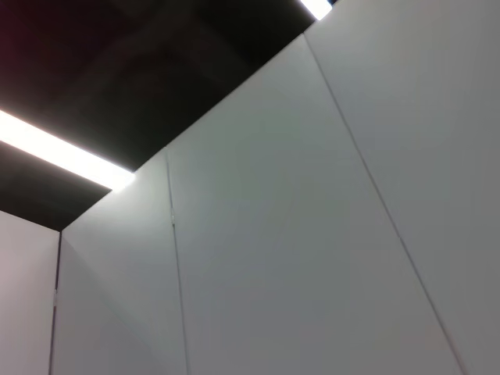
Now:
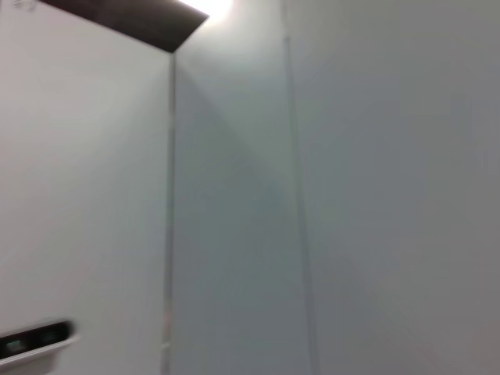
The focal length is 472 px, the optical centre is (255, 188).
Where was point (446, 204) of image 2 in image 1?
out of view
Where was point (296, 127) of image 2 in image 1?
[181, 307]
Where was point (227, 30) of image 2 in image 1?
[118, 213]
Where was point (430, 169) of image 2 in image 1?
[299, 348]
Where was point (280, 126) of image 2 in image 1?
[166, 306]
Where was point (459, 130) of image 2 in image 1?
[320, 312]
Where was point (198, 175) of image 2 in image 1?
[79, 358]
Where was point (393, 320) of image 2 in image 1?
out of view
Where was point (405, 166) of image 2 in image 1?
[279, 345]
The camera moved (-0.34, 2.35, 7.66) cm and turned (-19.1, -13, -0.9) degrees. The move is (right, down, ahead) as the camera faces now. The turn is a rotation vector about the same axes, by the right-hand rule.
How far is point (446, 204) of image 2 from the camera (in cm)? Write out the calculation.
Same point in image 1: out of view, so can't triangulate
Depth ≈ 55.9 cm
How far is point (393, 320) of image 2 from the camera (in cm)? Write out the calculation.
Same point in image 1: out of view, so can't triangulate
Depth ≈ 59.0 cm
